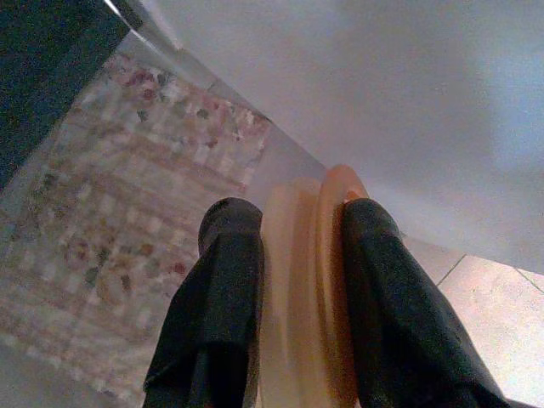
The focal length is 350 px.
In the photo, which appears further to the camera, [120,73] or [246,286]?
[120,73]

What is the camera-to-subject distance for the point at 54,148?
70.6 centimetres

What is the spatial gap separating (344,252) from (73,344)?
810 millimetres

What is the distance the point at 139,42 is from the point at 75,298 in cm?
53.8

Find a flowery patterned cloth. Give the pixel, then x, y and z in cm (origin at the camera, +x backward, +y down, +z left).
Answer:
[110, 213], at (-69.9, 2.1, 33.2)

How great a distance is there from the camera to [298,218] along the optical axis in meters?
0.082

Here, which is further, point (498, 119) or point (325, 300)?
point (498, 119)

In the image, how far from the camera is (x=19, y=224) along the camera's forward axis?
0.710 metres

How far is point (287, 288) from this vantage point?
0.226 ft

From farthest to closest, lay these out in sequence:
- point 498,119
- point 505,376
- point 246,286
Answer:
1. point 505,376
2. point 498,119
3. point 246,286

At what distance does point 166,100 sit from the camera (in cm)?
69.3

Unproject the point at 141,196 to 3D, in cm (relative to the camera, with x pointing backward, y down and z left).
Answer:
(-69.6, -1.4, 26.8)

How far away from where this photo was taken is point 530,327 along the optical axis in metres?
0.656

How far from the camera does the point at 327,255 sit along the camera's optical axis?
0.073 metres

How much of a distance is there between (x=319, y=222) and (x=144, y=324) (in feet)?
2.352

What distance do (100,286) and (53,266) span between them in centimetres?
10.6

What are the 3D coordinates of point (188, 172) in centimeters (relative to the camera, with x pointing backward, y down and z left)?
(-69.1, -6.3, 17.2)

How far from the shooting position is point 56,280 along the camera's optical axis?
2.315 feet
